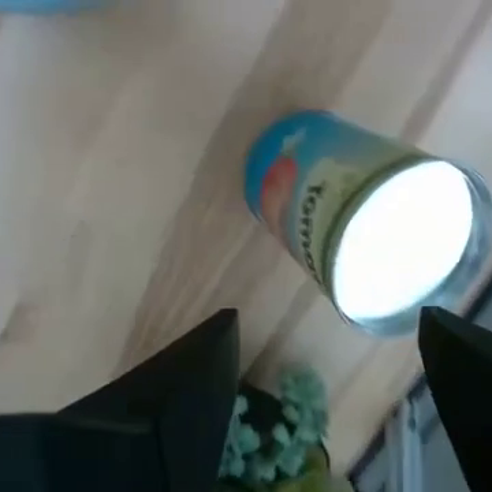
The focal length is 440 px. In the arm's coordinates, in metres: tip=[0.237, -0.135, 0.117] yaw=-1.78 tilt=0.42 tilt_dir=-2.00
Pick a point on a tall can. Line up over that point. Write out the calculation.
Tall can: at (376, 212)
Spot straight below the gripper: (203, 187)
Error right in the picture ≈ 0.033 m
Error up in the picture ≈ 0.015 m, ignoring height (the point only appears below the landing spot because of the viewpoint)
Picture right, in the arm's axes = (cos(yaw), sin(yaw)) = (cos(-1.78), sin(-1.78)) = (-0.208, -0.978)
Picture up, in the arm's axes = (-sin(yaw), cos(yaw)) = (0.978, -0.208)
Move = error right × picture right + error up × picture up = 0.033 × (-0.208, -0.978) + 0.015 × (0.978, -0.208) = (0.008, -0.035) m
Goal = tip + move = (0.237, -0.135) + (0.008, -0.035) = (0.245, -0.170) m
Length of the move = √(0.008² + (-0.035)²) = 0.036 m
Lined up before moving (within 0.02 m)? 0.036 ≥ 0.02, so no
